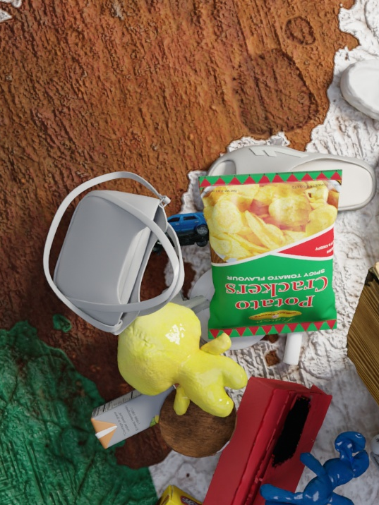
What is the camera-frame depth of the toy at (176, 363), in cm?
89.5
